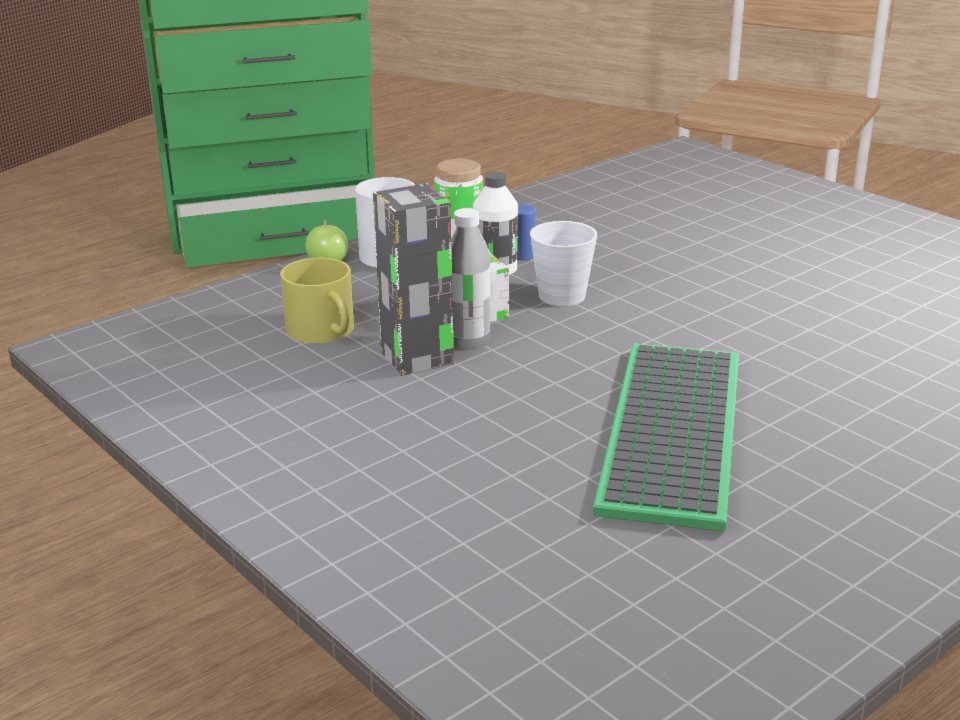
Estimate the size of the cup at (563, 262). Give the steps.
True size ~ 11.9 cm
Endpoints: (563, 221), (563, 305)
Apparent size = 305 - 221 = 84 px
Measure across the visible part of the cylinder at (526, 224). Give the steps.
True size ~ 7.9 cm
Endpoints: (526, 205), (526, 259)
Apparent size = 259 - 205 = 54 px
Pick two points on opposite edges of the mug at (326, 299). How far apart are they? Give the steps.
True size ~ 8.5 cm
Endpoints: (283, 302), (351, 298)
Apparent size = sqrt((351 - 283)**2 + (302 - 298)**2) = 68 px
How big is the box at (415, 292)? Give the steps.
True size ~ 22.3 cm
Endpoints: (410, 186), (420, 371)
Apparent size = sqrt((420 - 410)**2 + (371 - 186)**2) = 185 px
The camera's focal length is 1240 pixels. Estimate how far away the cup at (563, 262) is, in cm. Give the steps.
Distance = focal length * true size / apparent size = 1240 * 11.9 / 84 = 175.7 cm
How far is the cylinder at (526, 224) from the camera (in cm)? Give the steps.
Distance = focal length * true size / apparent size = 1240 * 7.9 / 54 = 181.4 cm
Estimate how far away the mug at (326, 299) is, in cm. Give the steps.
Distance = focal length * true size / apparent size = 1240 * 8.5 / 68 = 155.0 cm
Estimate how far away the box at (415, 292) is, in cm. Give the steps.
Distance = focal length * true size / apparent size = 1240 * 22.3 / 185 = 149.5 cm
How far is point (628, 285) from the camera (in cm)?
171.5
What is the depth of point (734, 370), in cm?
146.7
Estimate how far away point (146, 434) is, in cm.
137.8
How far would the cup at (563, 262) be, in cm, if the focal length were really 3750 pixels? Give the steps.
Distance = focal length * true size / apparent size = 3750 * 11.9 / 84 = 531.2 cm
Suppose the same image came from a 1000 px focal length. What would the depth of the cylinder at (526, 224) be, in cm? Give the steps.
Distance = focal length * true size / apparent size = 1000 * 7.9 / 54 = 146.3 cm
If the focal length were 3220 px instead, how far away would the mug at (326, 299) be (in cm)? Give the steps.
Distance = focal length * true size / apparent size = 3220 * 8.5 / 68 = 402.5 cm
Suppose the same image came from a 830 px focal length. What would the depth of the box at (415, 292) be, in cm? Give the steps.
Distance = focal length * true size / apparent size = 830 * 22.3 / 185 = 100.0 cm
